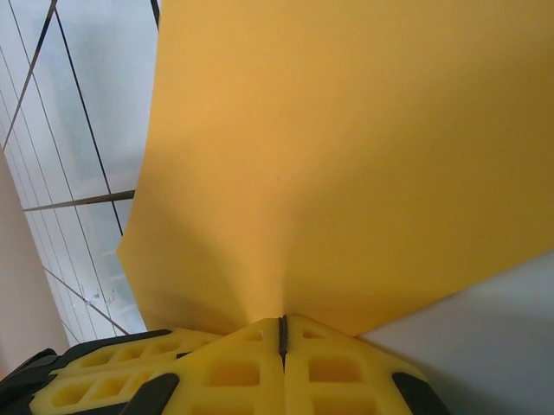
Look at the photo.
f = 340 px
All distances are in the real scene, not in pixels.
Straight-line distance, point (108,62) to point (235,294): 10.8 cm.
Straight-line distance, point (393,186) to point (204,126): 5.9 cm.
Straight-line distance, point (34,36) to point (264,347): 24.8 cm.
